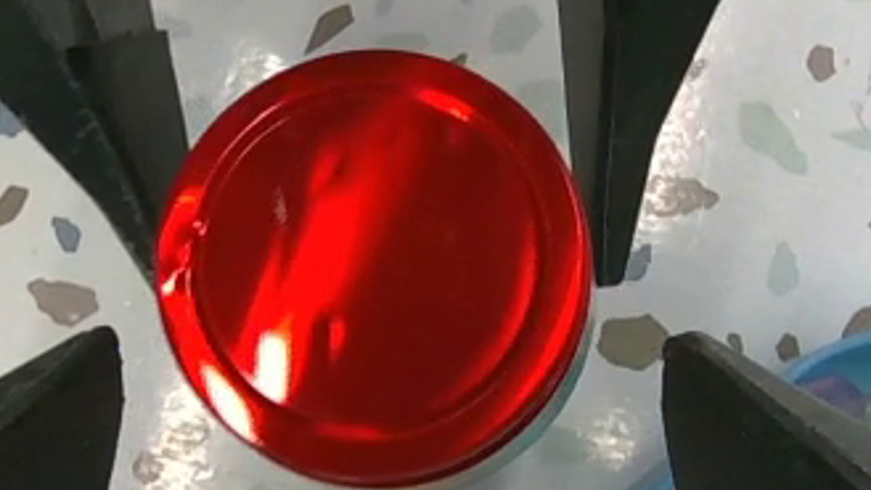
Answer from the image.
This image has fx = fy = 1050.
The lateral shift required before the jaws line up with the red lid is 0.1 centimetres left.
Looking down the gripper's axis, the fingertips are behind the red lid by 0.9 centimetres.
